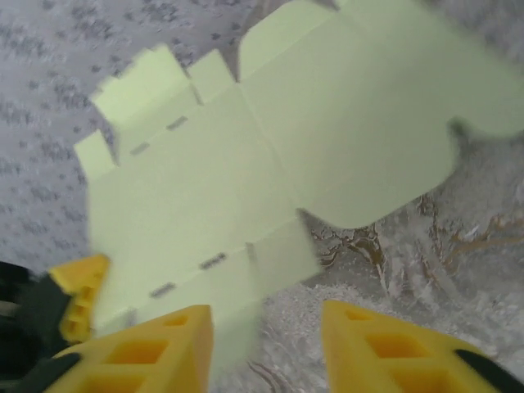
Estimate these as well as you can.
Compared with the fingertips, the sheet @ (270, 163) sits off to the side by 5mm to the right.
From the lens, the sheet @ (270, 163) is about 232mm away.
